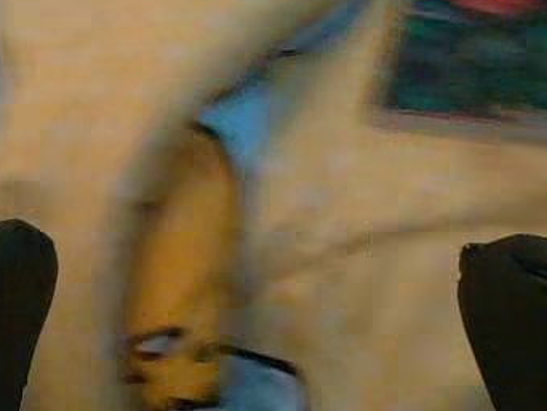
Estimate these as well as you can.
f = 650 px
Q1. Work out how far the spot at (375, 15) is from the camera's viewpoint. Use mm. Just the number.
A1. 369

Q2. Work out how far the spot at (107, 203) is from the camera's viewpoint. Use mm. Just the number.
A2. 275

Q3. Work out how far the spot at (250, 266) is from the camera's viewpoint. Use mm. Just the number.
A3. 306

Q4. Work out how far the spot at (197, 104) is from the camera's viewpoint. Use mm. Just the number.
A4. 286

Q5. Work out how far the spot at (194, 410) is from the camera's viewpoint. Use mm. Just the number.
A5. 294

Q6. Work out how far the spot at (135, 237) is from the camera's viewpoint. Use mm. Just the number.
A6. 279

